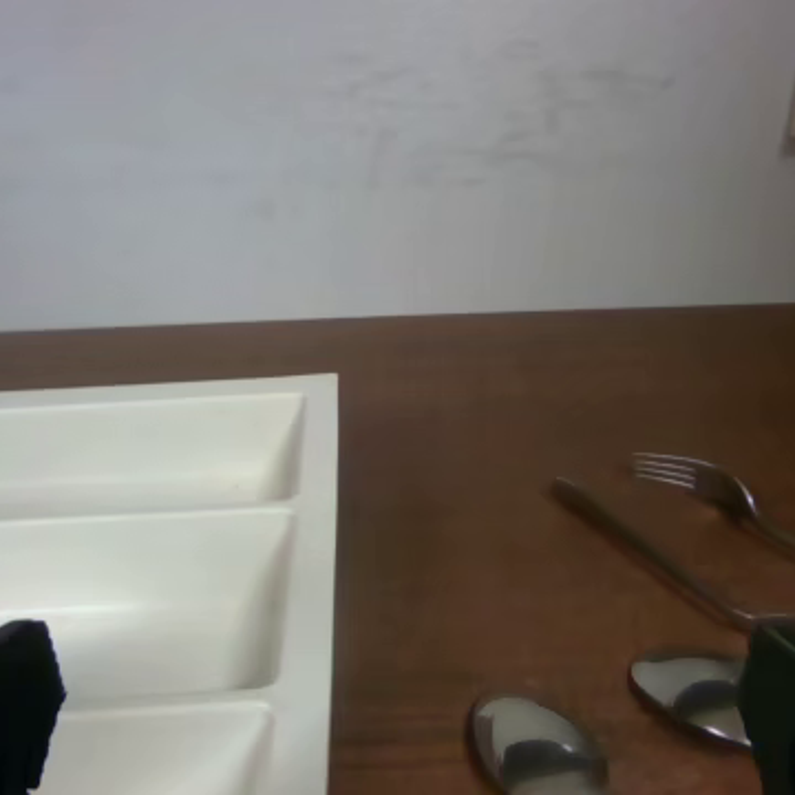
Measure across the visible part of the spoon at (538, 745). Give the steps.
Physical size ≈ 4.6 cm
Endpoints: (475, 745), (597, 745)
Size in the image = 597 − 475 = 122 px
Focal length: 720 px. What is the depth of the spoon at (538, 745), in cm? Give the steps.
Distance = focal length × physical size / size in the image = 720 × 4.6 / 122 = 27.1 cm
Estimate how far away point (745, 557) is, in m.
0.353
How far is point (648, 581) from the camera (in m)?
0.340
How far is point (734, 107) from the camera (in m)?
0.539
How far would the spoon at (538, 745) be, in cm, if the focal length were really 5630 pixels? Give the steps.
Distance = focal length × physical size / size in the image = 5630 × 4.6 / 122 = 212.3 cm
